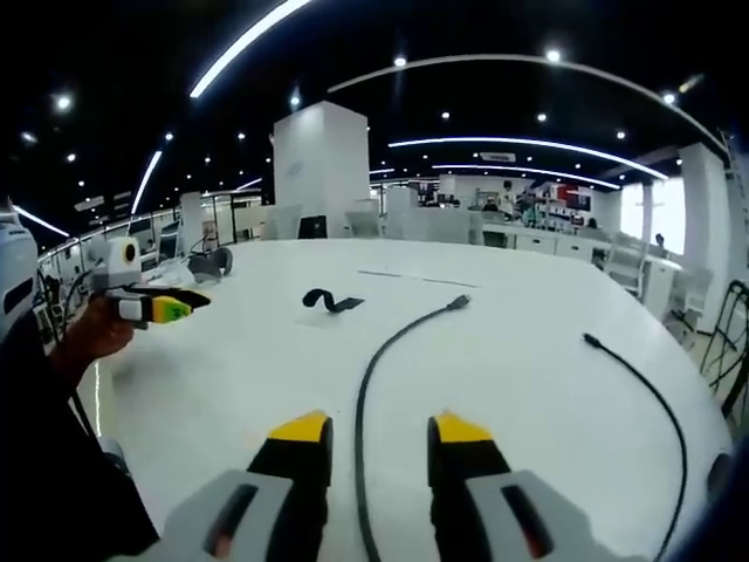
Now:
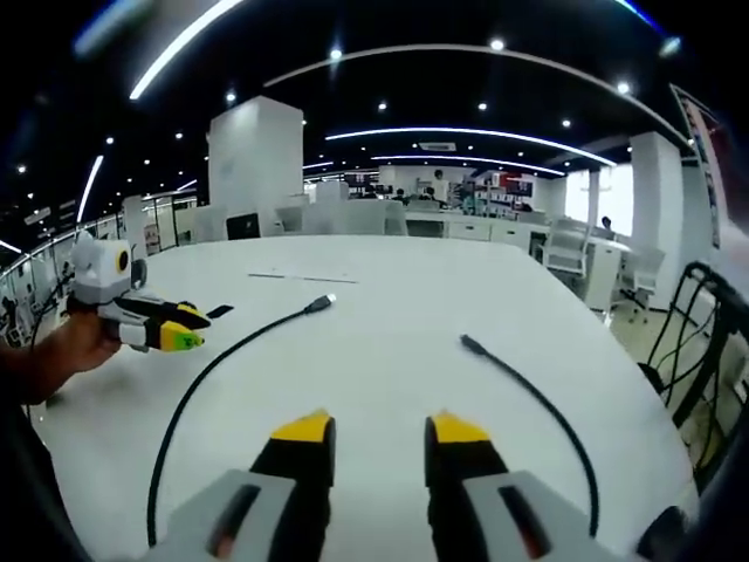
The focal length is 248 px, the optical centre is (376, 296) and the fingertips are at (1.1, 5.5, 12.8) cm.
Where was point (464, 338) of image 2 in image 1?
[586, 337]
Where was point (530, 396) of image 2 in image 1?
[639, 389]
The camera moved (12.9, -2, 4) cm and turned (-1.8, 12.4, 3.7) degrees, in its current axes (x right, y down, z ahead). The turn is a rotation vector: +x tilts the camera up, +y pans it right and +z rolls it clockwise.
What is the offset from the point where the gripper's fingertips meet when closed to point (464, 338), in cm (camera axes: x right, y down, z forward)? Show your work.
Match in image 1: (586, 337)
Lens distortion: too large to triangulate
Depth ≈ 26.3 cm
Right of the camera ≈ 9.8 cm
Down from the camera ≈ 4.7 cm
Offset = (right, down, depth) − fingertips = (9.8, 4.7, 26.3) − (1.1, 5.5, 12.8) = (8.7, -0.8, 13.5) cm
Between the fingers? no
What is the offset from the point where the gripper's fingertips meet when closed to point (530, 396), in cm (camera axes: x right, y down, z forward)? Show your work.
Match in image 1: (639, 389)
Lens distortion: too large to triangulate
Depth ≈ 18.0 cm
Right of the camera ≈ 13.9 cm
Down from the camera ≈ 9.0 cm
Offset = (right, down, depth) − fingertips = (13.9, 9.0, 18.0) − (1.1, 5.5, 12.8) = (12.8, 3.5, 5.2) cm
Between the fingers? no
